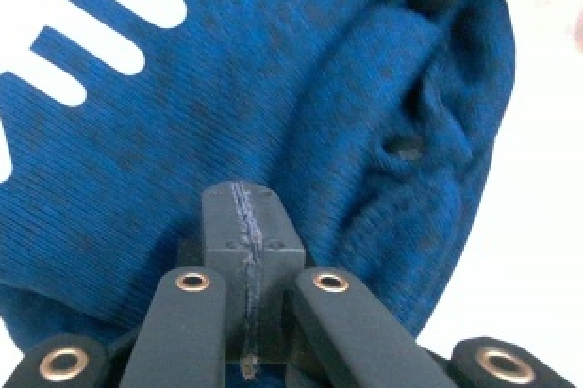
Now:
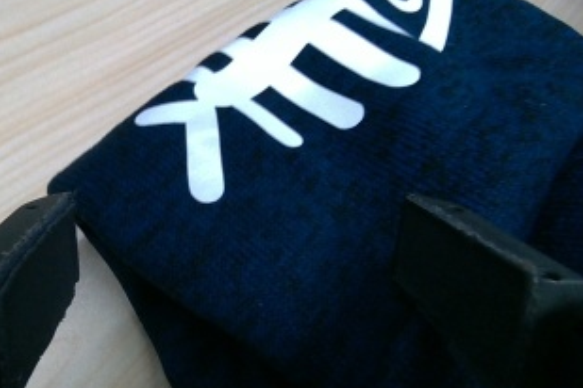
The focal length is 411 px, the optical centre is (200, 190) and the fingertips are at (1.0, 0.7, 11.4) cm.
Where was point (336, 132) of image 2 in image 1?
[118, 81]
